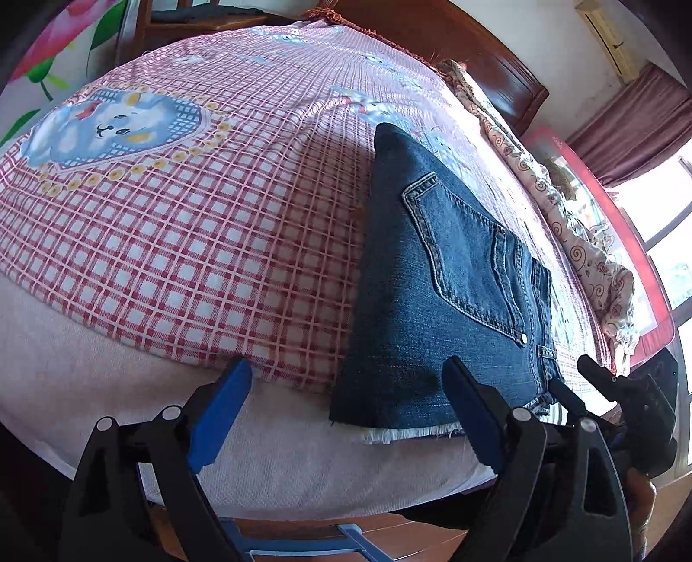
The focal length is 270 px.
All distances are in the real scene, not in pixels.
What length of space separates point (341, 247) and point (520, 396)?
171 millimetres

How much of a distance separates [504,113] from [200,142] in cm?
225.1

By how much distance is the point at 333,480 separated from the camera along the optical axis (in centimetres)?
11.3

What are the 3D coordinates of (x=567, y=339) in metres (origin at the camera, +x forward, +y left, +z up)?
(0.334, -0.381, -0.084)

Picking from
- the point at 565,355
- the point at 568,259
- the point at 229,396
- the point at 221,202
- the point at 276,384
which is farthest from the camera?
the point at 568,259

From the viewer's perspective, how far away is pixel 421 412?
11.6cm

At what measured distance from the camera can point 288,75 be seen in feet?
0.904

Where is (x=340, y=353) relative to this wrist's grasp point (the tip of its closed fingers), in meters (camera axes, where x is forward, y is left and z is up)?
(0.009, 0.003, 0.001)

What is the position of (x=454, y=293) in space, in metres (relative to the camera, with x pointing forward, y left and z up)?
(0.147, -0.064, -0.002)

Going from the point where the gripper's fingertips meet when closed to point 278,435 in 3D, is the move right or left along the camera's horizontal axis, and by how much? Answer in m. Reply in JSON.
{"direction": "left", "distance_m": 0.031}

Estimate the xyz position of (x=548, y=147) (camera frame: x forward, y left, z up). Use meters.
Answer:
(1.288, -1.463, 1.031)

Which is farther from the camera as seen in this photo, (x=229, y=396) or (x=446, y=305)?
(x=446, y=305)

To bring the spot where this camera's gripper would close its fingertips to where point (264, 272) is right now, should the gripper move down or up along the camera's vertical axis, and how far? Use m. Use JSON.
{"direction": "up", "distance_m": 0.045}

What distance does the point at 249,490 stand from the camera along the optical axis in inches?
3.69

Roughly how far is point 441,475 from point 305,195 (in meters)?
0.215

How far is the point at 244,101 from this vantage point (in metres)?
0.197

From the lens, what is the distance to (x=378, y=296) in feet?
0.418

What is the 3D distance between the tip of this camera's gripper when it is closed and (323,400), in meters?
0.023

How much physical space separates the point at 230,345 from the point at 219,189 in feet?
0.311

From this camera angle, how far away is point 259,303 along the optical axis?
5.06 inches

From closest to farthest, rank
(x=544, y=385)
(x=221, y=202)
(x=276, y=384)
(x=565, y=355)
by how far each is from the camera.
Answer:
1. (x=276, y=384)
2. (x=221, y=202)
3. (x=544, y=385)
4. (x=565, y=355)

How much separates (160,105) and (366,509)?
0.342m

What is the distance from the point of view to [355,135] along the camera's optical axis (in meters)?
0.256

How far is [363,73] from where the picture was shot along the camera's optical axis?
471mm

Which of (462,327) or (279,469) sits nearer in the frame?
(279,469)

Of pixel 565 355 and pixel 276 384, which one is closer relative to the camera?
pixel 276 384
